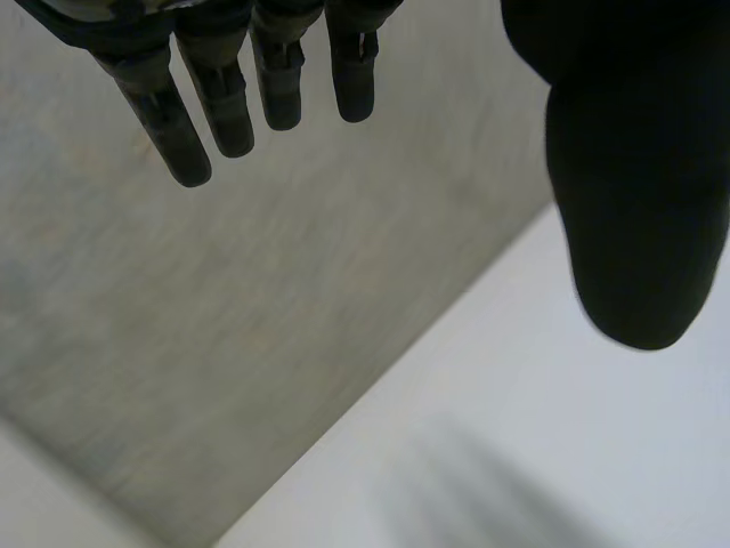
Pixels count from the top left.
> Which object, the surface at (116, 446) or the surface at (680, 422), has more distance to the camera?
the surface at (116, 446)
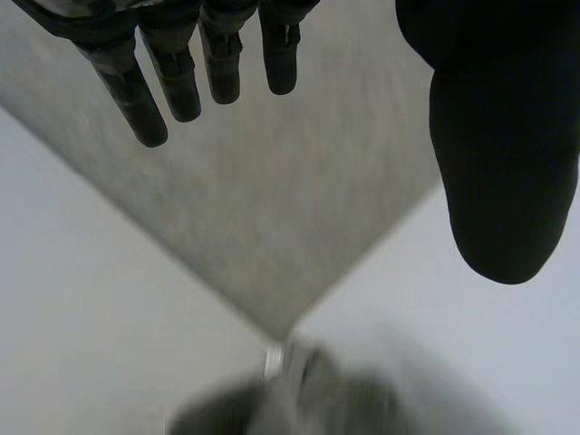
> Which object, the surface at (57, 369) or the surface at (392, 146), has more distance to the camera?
the surface at (392, 146)
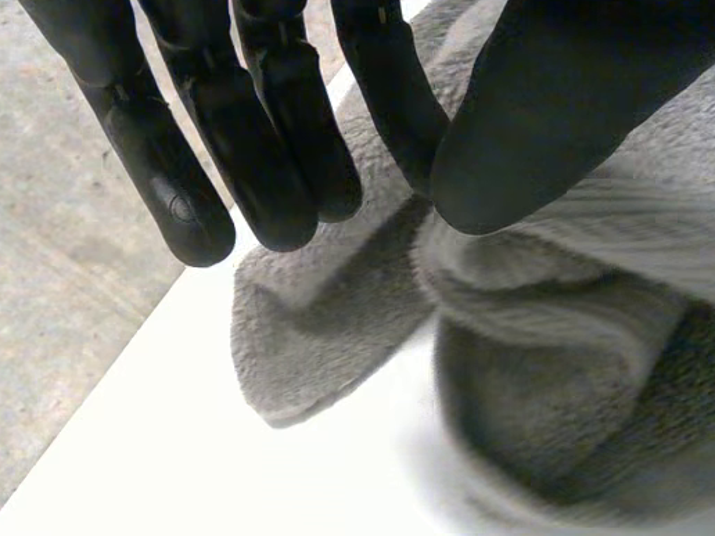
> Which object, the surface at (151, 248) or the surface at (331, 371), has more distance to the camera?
the surface at (151, 248)
